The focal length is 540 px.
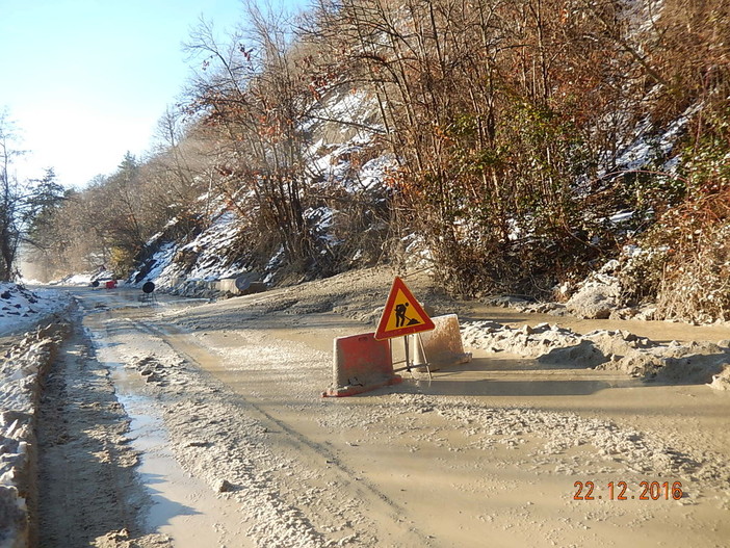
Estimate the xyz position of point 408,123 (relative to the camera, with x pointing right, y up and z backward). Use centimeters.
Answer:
(97, 340, -1222)

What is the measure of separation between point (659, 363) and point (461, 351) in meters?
2.34

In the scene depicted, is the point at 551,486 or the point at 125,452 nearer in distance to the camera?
the point at 551,486

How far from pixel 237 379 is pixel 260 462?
10.4 ft

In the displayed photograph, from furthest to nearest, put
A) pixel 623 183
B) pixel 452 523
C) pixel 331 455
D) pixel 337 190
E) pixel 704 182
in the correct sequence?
pixel 337 190 → pixel 623 183 → pixel 704 182 → pixel 331 455 → pixel 452 523

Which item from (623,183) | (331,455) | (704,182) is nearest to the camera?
(331,455)

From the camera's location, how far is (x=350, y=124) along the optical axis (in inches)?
528

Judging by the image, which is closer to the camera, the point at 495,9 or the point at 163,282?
the point at 495,9

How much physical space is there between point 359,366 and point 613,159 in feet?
28.6

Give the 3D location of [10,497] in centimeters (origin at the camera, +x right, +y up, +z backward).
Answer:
(-229, -145, -351)

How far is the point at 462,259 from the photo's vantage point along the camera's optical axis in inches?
455

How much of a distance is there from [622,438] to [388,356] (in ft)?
9.28

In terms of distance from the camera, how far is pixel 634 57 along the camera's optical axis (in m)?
10.6

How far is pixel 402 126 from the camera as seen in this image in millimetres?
12461

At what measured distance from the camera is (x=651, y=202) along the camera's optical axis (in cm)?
975

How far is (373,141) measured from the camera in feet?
50.6

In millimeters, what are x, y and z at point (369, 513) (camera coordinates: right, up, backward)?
(30, -1552, -3514)

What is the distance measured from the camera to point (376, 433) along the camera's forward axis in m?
4.93

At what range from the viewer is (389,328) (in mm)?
5895

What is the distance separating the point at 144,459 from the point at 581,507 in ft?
11.9

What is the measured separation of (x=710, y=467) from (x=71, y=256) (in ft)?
271

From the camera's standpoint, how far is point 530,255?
11.1 metres

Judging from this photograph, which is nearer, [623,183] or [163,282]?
[623,183]
